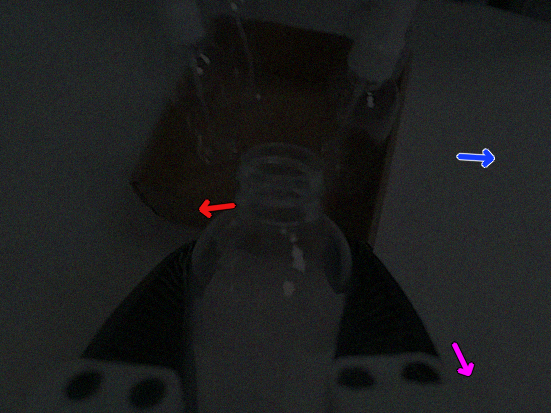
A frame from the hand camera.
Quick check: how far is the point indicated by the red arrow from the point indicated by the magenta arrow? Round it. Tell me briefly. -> About 20 cm, straight-line.
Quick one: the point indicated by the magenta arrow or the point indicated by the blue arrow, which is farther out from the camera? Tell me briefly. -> The point indicated by the blue arrow, by depth.
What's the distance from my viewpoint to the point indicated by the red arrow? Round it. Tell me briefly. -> The camera is 26 cm from the point indicated by the red arrow.
